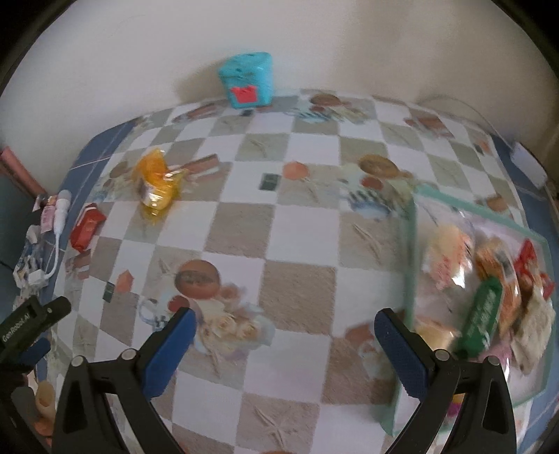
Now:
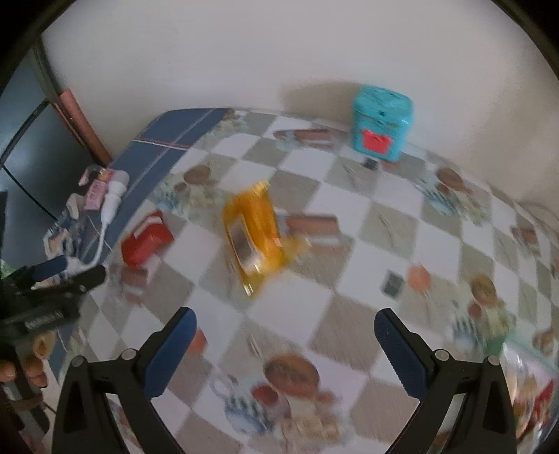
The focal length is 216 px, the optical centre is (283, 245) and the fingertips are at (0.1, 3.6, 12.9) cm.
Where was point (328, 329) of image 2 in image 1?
[219, 230]
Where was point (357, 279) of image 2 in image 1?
[236, 187]
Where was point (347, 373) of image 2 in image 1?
[243, 263]
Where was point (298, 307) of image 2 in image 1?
[192, 222]
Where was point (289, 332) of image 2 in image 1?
[188, 243]
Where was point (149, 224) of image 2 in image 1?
[86, 211]
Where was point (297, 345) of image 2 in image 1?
[195, 252]
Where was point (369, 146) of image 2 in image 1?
[242, 100]
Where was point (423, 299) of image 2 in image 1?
[304, 184]
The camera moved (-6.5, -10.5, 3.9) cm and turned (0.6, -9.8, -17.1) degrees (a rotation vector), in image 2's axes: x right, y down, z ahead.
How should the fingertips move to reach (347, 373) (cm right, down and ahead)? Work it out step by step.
Same point in image 1: (243, 263)
Lens distortion: too large to triangulate
Depth by eye ≈ 16.4 cm
Right of the camera ≈ 5.8 cm
Down from the camera ≈ 11.6 cm
Offset = (right, down, depth) − fingertips = (5.8, 11.6, 16.4) − (0.1, 3.6, 12.9) = (5.7, 8.0, 3.5) cm
Between the fingers? no
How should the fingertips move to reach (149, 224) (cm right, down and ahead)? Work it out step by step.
Same point in image 1: (86, 211)
Lens distortion: too large to triangulate
Depth by eye ≈ 23.6 cm
Right of the camera ≈ -17.1 cm
Down from the camera ≈ -2.8 cm
Offset = (right, down, depth) − fingertips = (-17.1, -2.8, 23.6) − (0.1, 3.6, 12.9) = (-17.2, -6.4, 10.7) cm
Between the fingers? no
